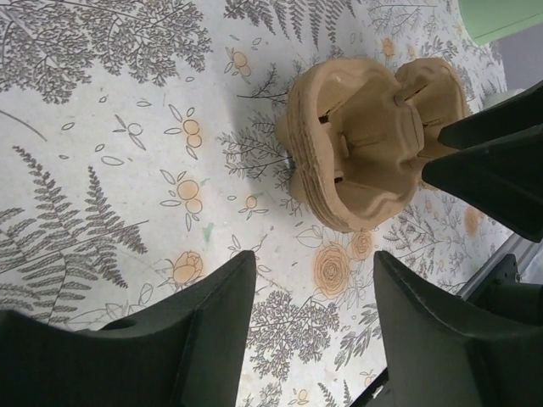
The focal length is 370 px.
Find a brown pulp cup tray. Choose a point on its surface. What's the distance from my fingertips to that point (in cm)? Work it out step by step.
Where the fingertips would meet: at (315, 253), depth ~ 14.9 cm
Brown pulp cup tray: at (365, 118), depth ~ 27.0 cm
Forward = object depth - fingertip depth = 27.0 - 14.9 = 12.1 cm
Right of the fingertips ~ 3.5 cm
Down from the fingertips ~ -8.5 cm
Straight-line distance = sqrt(forward**2 + right**2 + down**2) = sqrt(12.1**2 + 3.5**2 + (-8.5)**2) = 15.2 cm
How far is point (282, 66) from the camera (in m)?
0.263
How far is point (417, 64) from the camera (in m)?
0.286
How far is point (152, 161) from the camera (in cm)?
19.5
